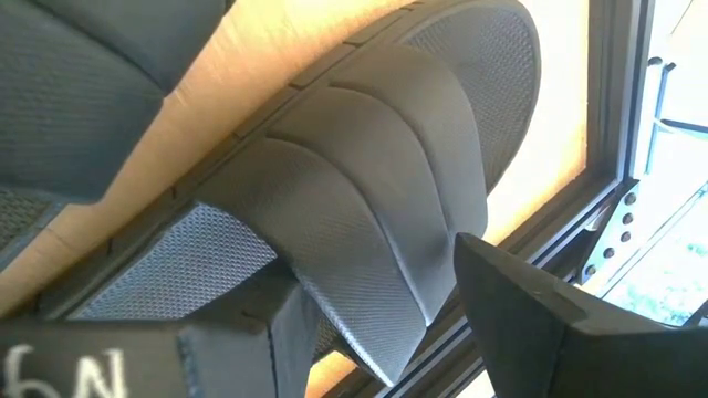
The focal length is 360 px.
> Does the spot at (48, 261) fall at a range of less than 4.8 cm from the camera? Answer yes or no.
no
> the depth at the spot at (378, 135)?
9.4 cm
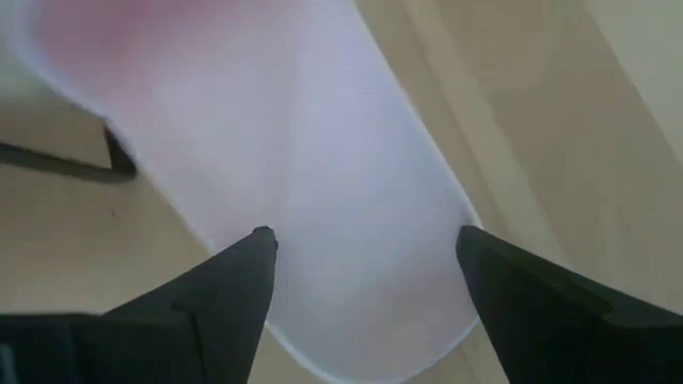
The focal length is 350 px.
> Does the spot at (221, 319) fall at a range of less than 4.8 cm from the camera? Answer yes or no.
no
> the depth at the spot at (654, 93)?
11.8 cm
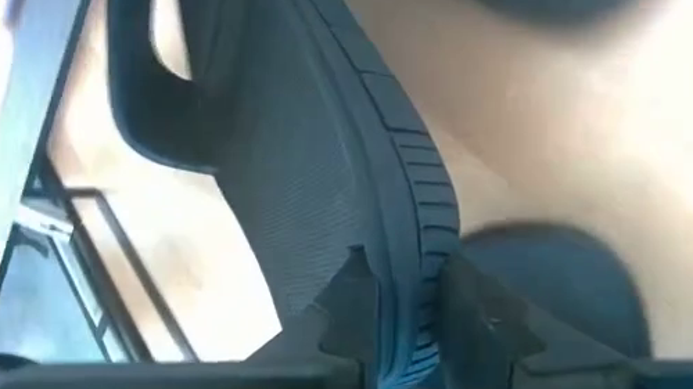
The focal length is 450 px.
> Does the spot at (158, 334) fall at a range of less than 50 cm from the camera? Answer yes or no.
yes
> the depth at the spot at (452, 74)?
20.3 cm
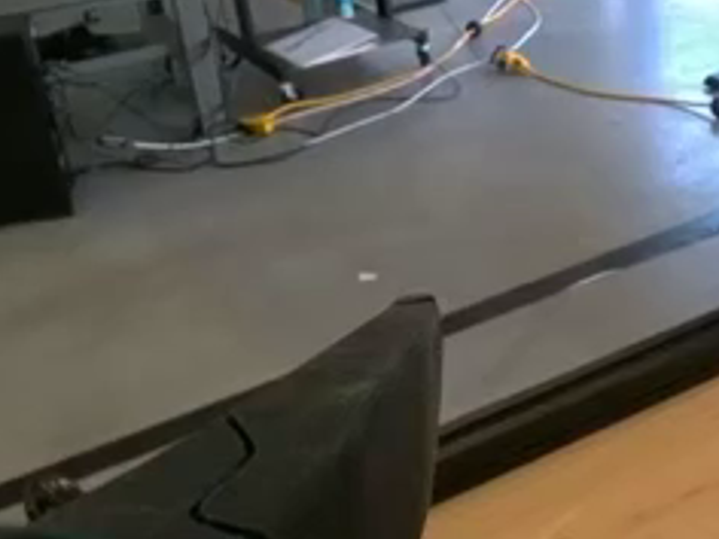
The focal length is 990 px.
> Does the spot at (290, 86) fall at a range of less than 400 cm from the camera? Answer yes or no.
yes
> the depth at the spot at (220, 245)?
232.2 cm
